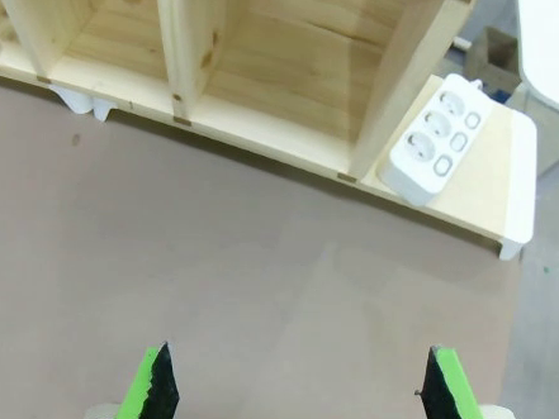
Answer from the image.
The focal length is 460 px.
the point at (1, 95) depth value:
55.1 cm
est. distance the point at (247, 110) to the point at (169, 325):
24.8 cm
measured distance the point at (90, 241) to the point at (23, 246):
8.6 cm
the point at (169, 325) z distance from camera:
47.0 cm
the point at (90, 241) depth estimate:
49.4 cm
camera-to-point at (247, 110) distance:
49.6 cm
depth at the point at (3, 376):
42.2 cm
